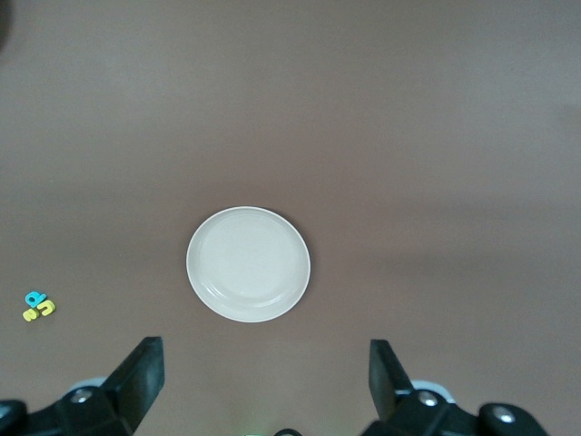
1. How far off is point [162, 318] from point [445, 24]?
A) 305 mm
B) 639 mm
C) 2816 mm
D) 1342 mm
B
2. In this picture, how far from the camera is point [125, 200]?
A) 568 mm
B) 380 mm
A
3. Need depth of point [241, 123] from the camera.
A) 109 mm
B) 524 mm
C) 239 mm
B
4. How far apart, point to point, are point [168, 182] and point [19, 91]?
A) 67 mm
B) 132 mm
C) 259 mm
C
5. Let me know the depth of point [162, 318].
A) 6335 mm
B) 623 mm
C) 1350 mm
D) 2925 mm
B
